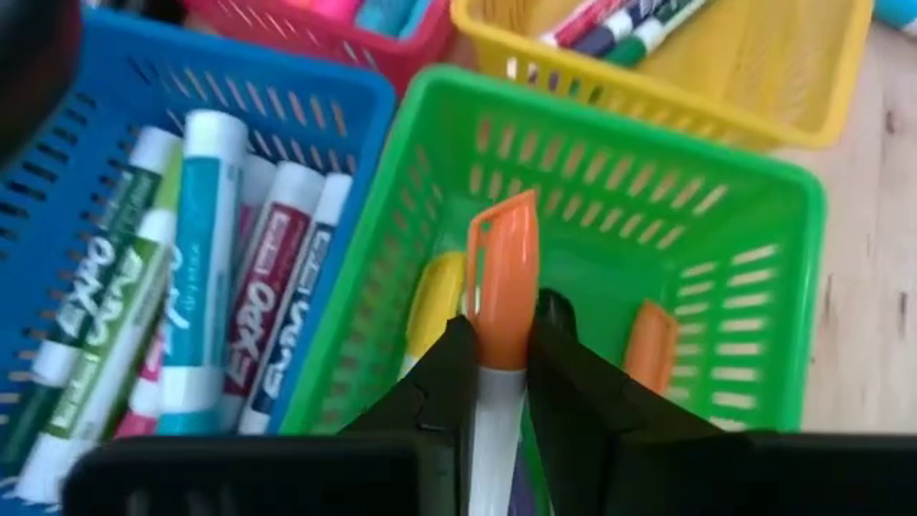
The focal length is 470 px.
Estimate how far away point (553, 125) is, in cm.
12.9
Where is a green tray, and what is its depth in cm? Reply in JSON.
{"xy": [682, 220], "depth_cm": 14.8}
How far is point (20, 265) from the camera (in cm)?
14.3
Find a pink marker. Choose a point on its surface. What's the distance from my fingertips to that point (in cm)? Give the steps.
Where the fingertips would meet: at (504, 343), depth ≈ 11.0 cm
Pink marker: at (284, 220), depth ≈ 15.8 cm
Forward = object depth - fingertip depth = 15.8 - 11.0 = 4.8 cm
Right of the fingertips ≈ -7.1 cm
Down from the fingertips ≈ -3.4 cm
Total distance = √(forward² + right² + down²) = √(4.8² + (-7.1)² + (-3.4)²) = 9.2 cm
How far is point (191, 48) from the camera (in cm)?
13.3
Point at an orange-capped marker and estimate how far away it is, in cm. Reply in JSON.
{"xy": [502, 317], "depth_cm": 9.6}
